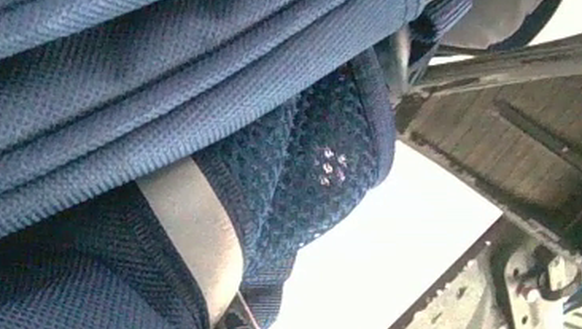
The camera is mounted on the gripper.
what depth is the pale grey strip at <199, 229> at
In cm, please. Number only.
11.0
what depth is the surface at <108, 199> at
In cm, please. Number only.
10.3
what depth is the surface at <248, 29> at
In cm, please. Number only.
11.4
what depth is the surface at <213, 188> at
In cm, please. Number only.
11.4
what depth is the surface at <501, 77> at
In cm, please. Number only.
20.3
